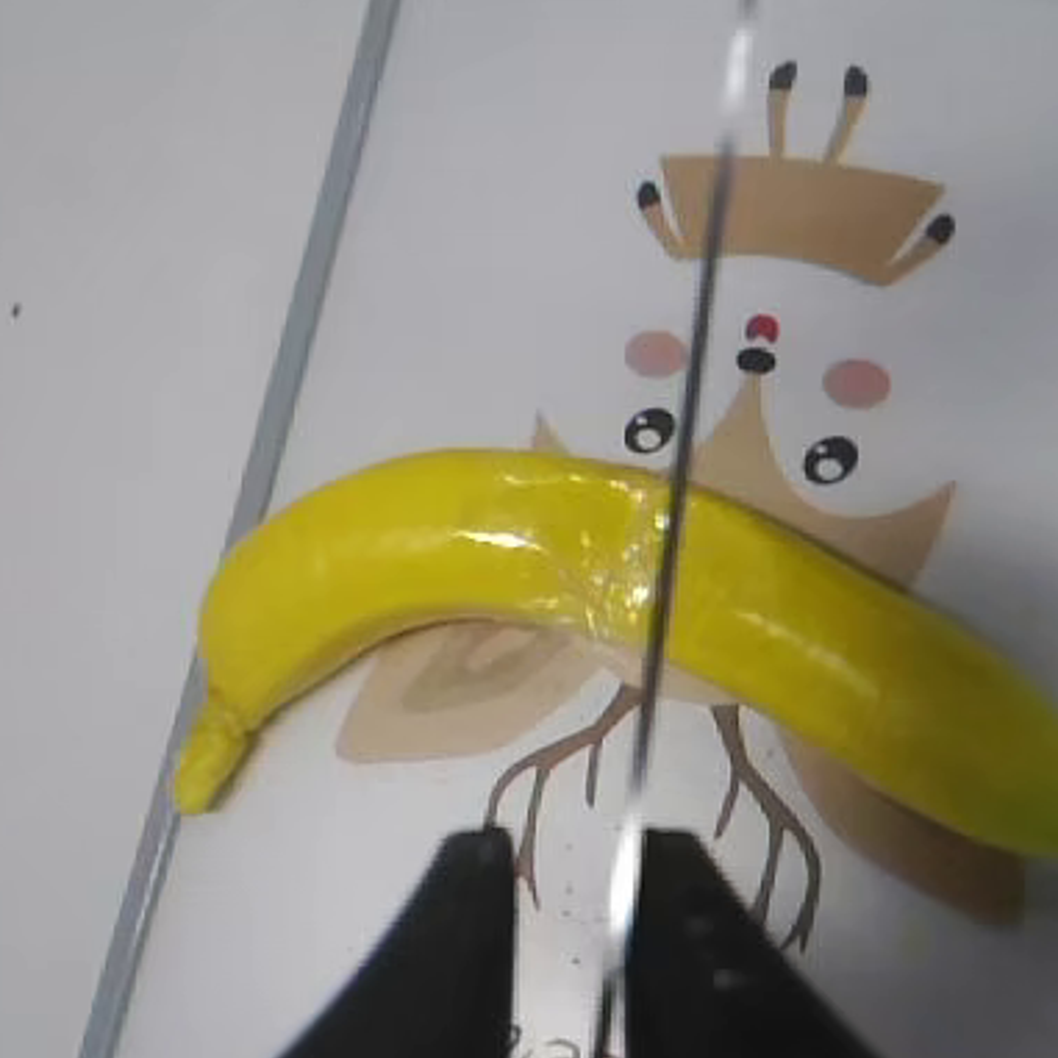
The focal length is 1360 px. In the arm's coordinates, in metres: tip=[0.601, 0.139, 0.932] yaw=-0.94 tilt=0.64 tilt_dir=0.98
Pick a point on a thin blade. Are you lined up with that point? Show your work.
Thin blade: pixel (703, 304)
Spot straight below the gripper: (751, 923)
Gap right in the image ≈ -0.005 m
Gap up in the image ≈ 0.127 m
Image right, in the arm's axes = (cos(yaw), sin(yaw)) = (cos(-0.94), sin(-0.94)) = (0.590, -0.808)
Image up, in the arm's axes = (-sin(yaw), cos(yaw)) = (0.808, 0.590)
Move = gap right × image right + gap up × image up = -0.005 × (0.590, -0.808) + 0.127 × (0.808, 0.590) = (0.100, 0.079) m
New position = tip + move = (0.601, 0.139) + (0.100, 0.079) = (0.701, 0.218) m
Distance to move = √(0.100² + 0.079²) = 0.127 m
Lined up (within 0.02 m)? 0.127 ≥ 0.02, so no
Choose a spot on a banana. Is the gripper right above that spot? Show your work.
Banana: pixel (426, 548)
Spot straight below the gripper: (751, 923)
Gap right in the image ≈ -0.056 m
Gap up in the image ≈ 0.068 m
Image right, in the arm's axes = (cos(yaw), sin(yaw)) = (cos(-0.94), sin(-0.94)) = (0.590, -0.808)
Image up, in the arm's axes = (-sin(yaw), cos(yaw)) = (0.808, 0.590)
Move = gap right × image right + gap up × image up = -0.056 × (0.590, -0.808) + 0.068 × (0.808, 0.590) = (0.022, 0.085) m
New position = tip + move = (0.601, 0.139) + (0.022, 0.085) = (0.623, 0.224) m
Distance to move = √(0.022² + 0.085²) = 0.088 m
Lined up (within 0.02 m)? 0.088 ≥ 0.02, so no
